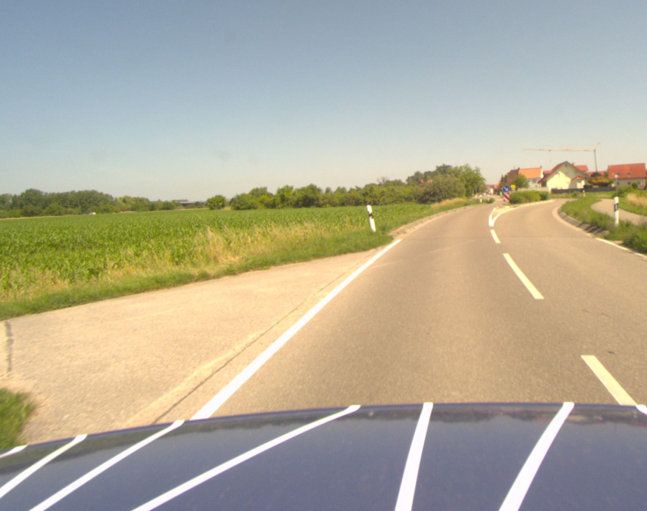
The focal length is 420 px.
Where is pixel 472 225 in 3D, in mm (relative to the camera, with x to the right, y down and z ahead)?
(6542, -1215, 17282)

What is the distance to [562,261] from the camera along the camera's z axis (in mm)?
8167

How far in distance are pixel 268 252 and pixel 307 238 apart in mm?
1594

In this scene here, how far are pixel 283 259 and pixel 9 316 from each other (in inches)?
181

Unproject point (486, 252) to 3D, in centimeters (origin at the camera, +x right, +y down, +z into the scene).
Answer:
(408, -1, 985)

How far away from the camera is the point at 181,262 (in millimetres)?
11880

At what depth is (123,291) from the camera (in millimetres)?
8050

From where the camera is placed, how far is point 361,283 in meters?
7.86

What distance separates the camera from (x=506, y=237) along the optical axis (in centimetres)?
1227

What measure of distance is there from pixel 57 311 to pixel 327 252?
5.37 m

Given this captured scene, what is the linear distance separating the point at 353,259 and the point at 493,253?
3.48 metres

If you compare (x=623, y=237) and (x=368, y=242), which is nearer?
(x=623, y=237)

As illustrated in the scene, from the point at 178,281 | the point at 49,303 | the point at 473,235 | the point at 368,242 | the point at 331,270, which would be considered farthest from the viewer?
the point at 473,235

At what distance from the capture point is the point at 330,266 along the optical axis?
9753 millimetres

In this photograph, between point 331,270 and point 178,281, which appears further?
point 331,270

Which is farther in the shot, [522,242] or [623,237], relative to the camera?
[522,242]

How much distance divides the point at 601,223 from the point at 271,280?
1068 centimetres

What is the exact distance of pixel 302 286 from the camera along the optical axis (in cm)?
787

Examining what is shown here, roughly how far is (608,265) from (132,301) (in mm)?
8665

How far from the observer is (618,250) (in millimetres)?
9222

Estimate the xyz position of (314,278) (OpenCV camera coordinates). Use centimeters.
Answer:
(-10, 43, 855)

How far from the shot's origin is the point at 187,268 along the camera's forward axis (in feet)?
37.1

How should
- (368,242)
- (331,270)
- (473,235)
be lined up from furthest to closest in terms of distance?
(473,235) > (368,242) > (331,270)
